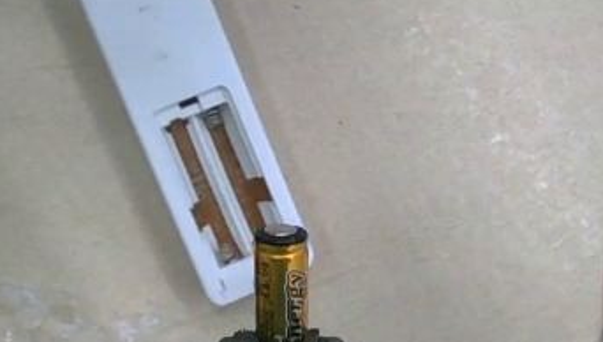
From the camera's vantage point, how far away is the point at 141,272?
0.798 ft

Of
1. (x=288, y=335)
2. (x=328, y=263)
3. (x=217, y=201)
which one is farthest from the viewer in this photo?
(x=328, y=263)

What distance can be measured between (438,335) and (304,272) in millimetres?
141

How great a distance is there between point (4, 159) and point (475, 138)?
0.505ft

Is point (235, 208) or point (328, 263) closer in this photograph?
point (235, 208)

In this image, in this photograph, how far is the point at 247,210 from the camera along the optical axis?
0.232 meters

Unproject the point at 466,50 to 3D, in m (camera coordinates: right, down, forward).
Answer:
(0.056, -0.041, 0.262)

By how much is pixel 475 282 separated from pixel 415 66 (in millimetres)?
78

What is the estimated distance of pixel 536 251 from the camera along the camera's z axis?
10.65 inches

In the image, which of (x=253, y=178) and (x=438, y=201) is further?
(x=438, y=201)

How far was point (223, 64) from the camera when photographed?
22.5 centimetres

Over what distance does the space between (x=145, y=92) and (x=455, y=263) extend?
12.1cm

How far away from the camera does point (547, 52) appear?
0.268m

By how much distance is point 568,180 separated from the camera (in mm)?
272

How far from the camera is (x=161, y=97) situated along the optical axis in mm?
221

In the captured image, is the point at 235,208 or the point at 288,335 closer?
the point at 288,335

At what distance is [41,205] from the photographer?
0.236 m

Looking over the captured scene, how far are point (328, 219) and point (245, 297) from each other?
0.037 metres

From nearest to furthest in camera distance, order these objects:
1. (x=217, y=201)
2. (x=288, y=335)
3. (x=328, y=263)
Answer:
(x=288, y=335) < (x=217, y=201) < (x=328, y=263)

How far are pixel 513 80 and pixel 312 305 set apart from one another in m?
0.104

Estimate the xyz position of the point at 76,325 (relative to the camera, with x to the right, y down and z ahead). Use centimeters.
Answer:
(-7.1, 4.9, 24.0)

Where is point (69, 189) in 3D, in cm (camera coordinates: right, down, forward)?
(-7.2, 0.6, 23.8)

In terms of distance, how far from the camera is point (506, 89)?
0.266 metres
